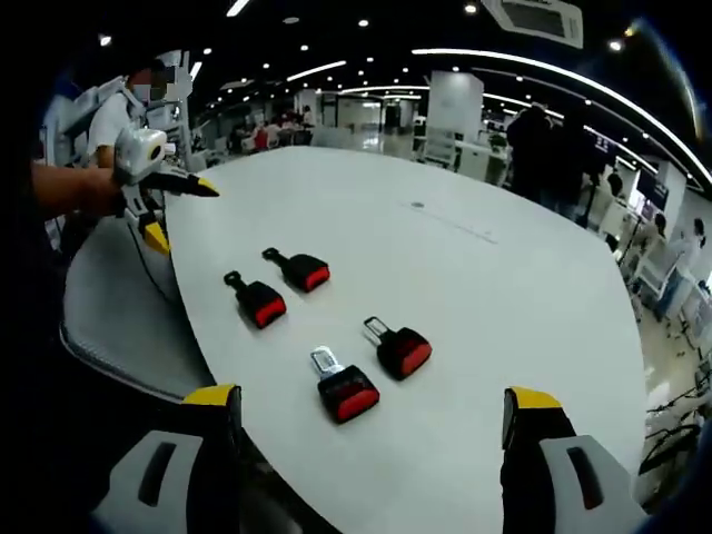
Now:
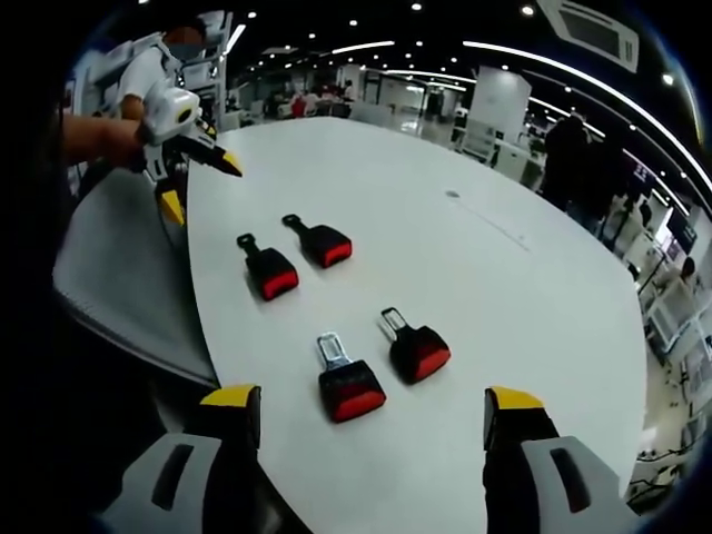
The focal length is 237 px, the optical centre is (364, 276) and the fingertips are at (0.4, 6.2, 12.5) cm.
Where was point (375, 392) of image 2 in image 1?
[369, 390]
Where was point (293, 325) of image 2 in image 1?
[287, 346]
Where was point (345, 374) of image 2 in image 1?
[340, 380]
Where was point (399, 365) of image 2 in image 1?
[387, 365]
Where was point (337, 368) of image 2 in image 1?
[332, 376]
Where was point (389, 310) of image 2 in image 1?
[371, 319]
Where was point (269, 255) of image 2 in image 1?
[256, 287]
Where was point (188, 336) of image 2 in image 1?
[191, 368]
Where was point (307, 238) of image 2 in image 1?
[288, 268]
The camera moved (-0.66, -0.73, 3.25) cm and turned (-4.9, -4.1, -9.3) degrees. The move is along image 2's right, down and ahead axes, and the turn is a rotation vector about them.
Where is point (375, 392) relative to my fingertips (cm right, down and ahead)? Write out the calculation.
Match in image 1: (369, 390)
Lens distortion: small
Corrected for the turn = (369, 390) rotated by (4.9, 4.1, 9.3) degrees = (369, 367)
Parallax in y = 367 - 392 = -25 px
Pixels from centre = 367 - 276 = 91 px
Depth = (focal length * move down - pixels from centre * move ahead) / parallax = (237 * (-0.73) - 91 * 3.25) / (-25) = (-173.01 - 295.75) / (-25) = -468.76 / (-25) = 18.8 cm
Right of the camera ~ 1.0 cm
Down from the camera ~ 10.1 cm
Offset = (right, down, depth) - fingertips = (1.0, 10.1, 18.8) - (0.4, 6.2, 12.5) = (0.6, 3.9, 6.3) cm
Would the fingertips close on that exact spot? no
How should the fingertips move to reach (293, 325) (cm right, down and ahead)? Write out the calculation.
Match in image 1: (287, 346)
Lens distortion: too large to triangulate
Depth ~ 25.6 cm
Right of the camera ~ -8.0 cm
Down from the camera ~ 5.6 cm
Offset = (right, down, depth) - fingertips = (-8.0, 5.6, 25.6) - (0.4, 6.2, 12.5) = (-8.4, -0.6, 13.1) cm
Would the fingertips close on that exact spot? no
